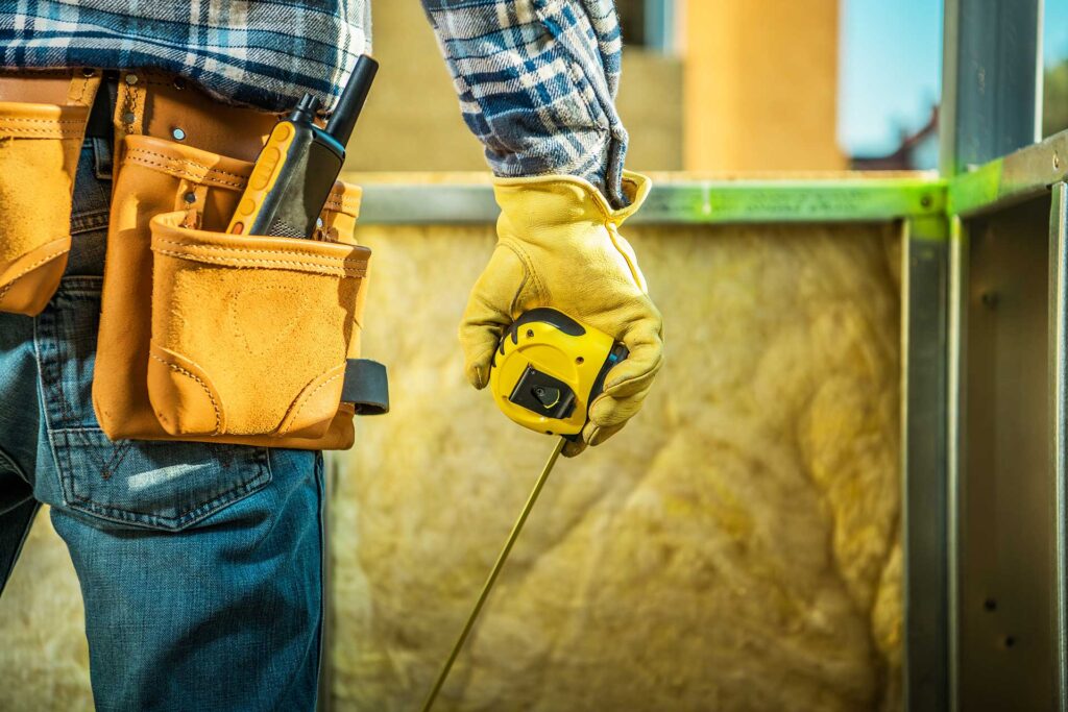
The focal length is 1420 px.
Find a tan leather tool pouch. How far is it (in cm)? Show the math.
Position in the image: (223, 311)
Opposite edges: (125, 140), (300, 447)
Size in the image = √((300 - 125)² + (447 - 140)²) = 353 px
Physical size ≈ 24.1 cm
Depth = focal length · physical size / size in the image = 1420 · 24.1 / 353 = 96.9 cm
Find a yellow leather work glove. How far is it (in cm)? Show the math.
Position in the image: (572, 283)
Opposite edges: (529, 178), (621, 428)
Size in the image = √((621 - 529)² + (428 - 178)²) = 266 px
Physical size ≈ 21.3 cm
Depth = focal length · physical size / size in the image = 1420 · 21.3 / 266 = 113.7 cm
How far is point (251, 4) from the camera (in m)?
0.98
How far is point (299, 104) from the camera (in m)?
0.99
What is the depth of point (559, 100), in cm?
102.8
